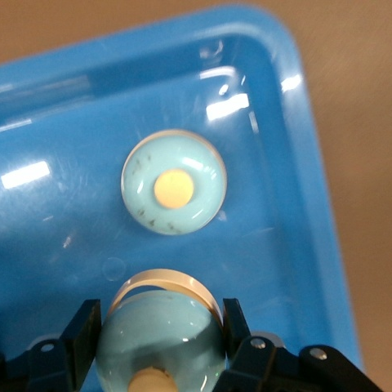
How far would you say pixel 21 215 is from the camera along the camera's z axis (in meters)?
0.20

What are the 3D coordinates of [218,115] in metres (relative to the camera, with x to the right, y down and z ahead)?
(0.014, -0.051, 0.202)

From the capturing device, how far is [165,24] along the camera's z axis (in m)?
0.16

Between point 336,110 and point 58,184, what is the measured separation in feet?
0.61

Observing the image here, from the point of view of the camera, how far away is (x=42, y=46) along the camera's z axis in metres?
0.19

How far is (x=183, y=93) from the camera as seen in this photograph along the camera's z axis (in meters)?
0.20

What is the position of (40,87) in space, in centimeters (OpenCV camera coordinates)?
(-8.5, -5.9, 16.9)

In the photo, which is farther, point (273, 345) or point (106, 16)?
point (106, 16)

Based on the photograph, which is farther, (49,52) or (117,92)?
(117,92)

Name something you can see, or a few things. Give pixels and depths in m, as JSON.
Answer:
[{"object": "light blue bell", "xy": [155, 343], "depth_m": 0.119}]

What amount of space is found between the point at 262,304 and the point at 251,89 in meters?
0.14

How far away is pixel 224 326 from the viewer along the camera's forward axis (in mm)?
142

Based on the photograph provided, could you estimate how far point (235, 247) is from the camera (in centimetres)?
21.3

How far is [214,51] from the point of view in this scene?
18.0 cm

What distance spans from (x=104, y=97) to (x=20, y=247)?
11.3cm

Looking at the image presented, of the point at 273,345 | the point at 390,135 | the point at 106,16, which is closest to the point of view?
the point at 273,345

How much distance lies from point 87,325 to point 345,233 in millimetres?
173

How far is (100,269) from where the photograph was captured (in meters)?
0.21
